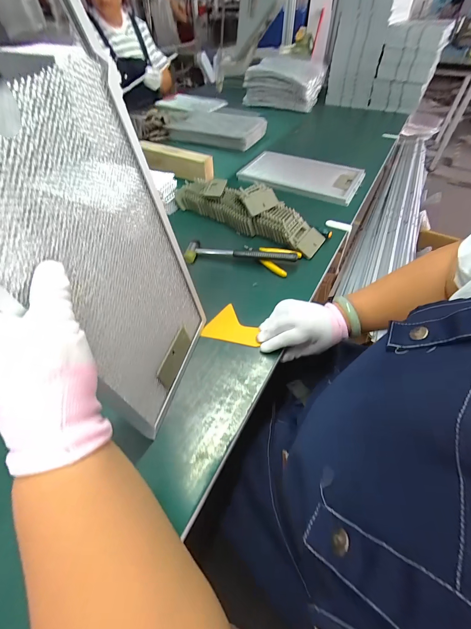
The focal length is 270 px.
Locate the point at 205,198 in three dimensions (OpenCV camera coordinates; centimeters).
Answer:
(-7.2, -27.4, 63.2)

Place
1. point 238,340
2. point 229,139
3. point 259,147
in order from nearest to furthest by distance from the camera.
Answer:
point 238,340, point 229,139, point 259,147

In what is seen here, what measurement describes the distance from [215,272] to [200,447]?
0.36 meters

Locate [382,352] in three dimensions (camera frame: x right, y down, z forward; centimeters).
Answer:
(13.8, 3.6, 25.2)

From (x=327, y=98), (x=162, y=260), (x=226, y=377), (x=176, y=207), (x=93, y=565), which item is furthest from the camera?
(x=327, y=98)

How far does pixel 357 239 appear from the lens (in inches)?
32.58

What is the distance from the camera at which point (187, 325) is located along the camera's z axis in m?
0.41

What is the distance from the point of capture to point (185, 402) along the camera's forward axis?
1.248 ft

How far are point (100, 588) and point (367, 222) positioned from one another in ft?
3.17

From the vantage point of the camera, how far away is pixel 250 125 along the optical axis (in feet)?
3.02

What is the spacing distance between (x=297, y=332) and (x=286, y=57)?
1.52 metres

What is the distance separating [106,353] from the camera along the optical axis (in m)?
0.26

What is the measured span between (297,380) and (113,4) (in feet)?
5.57

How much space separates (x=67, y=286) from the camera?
195 mm

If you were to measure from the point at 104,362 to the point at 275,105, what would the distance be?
4.644ft

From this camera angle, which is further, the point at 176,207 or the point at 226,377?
the point at 176,207

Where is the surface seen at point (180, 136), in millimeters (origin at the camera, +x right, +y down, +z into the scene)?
(-201, -655, 982)

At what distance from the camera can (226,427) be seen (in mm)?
358

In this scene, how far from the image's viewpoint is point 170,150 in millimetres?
793

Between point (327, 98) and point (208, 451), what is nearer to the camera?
point (208, 451)

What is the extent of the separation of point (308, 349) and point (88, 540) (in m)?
0.34

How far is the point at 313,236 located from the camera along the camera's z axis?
0.59 metres

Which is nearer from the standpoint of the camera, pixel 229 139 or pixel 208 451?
pixel 208 451
